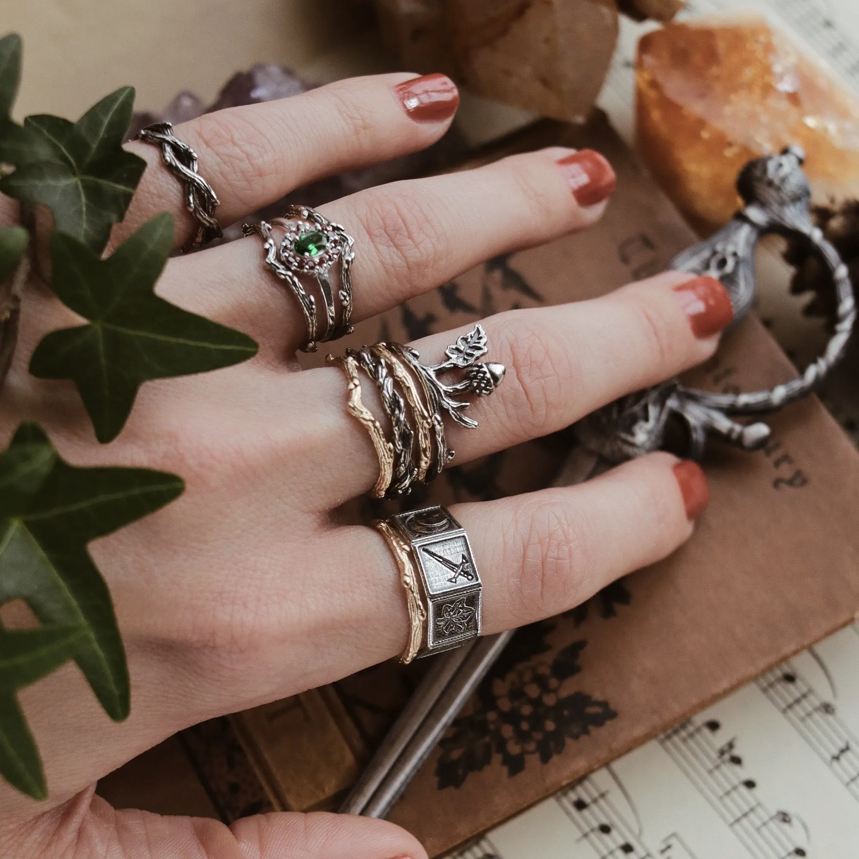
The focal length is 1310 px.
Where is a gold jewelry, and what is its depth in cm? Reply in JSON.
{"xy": [409, 586], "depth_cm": 18.5}
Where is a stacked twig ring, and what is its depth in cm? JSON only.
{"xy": [416, 405], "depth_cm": 18.5}
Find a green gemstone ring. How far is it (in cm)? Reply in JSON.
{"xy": [313, 263], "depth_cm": 19.0}
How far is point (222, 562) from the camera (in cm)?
18.1
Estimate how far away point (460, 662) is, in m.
0.206
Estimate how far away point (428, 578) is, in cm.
18.5
